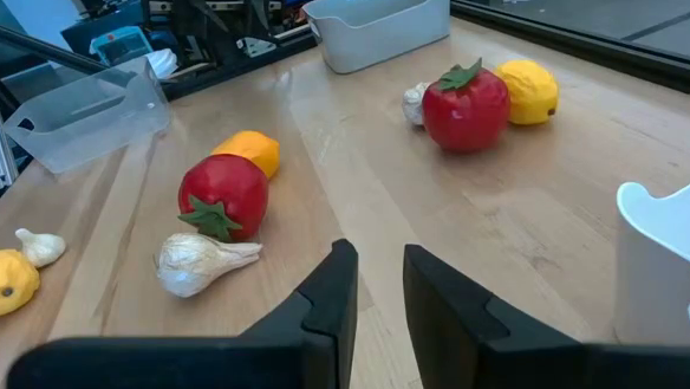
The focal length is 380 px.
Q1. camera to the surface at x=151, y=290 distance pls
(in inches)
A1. Maybe 11.7 in.

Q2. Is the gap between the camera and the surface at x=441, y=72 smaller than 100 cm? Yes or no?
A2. yes

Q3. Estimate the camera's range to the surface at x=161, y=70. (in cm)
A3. It's about 71.6 cm away.

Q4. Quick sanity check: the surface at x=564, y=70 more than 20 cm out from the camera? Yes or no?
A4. yes

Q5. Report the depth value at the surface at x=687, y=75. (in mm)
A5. I'd say 303 mm.

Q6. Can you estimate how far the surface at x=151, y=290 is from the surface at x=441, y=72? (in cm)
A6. Around 38.2 cm.

